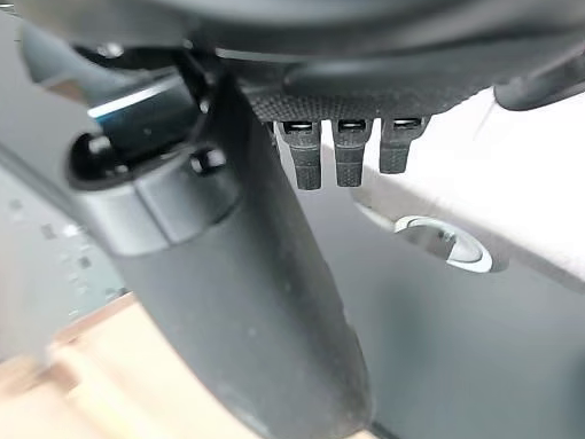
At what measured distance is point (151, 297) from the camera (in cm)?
6.4

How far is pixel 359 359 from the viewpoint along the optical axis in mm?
98

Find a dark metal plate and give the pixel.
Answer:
(491, 352)

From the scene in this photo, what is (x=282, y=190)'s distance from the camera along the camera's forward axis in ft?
0.23

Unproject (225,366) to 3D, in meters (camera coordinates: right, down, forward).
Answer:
(-0.014, 0.031, 0.072)

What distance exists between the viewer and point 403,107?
0.252 feet

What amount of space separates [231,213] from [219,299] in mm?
17

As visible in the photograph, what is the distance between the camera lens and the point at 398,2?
45mm

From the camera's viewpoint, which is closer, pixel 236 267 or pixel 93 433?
pixel 236 267

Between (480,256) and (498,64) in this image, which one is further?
(480,256)

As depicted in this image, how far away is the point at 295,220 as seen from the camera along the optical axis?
72 mm

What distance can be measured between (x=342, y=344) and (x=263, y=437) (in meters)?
0.03

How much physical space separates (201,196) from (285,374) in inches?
1.81

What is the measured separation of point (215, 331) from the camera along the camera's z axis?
0.221 ft

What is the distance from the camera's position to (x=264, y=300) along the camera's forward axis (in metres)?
0.07

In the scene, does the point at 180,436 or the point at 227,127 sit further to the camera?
the point at 180,436

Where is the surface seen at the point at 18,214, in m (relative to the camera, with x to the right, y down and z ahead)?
(-0.230, -0.004, 0.300)

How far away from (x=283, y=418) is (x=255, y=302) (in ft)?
0.12
